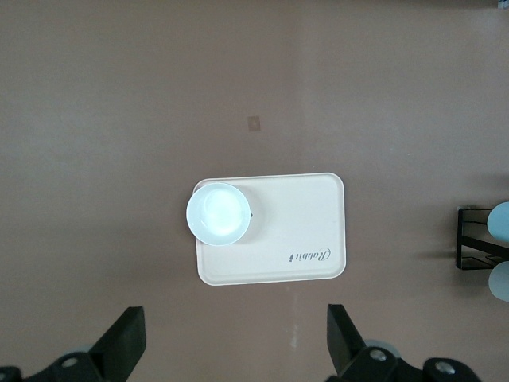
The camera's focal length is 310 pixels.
Q: The white bowl — how wide is it in reality?
A) 11.9 cm B) 7.4 cm
A: A
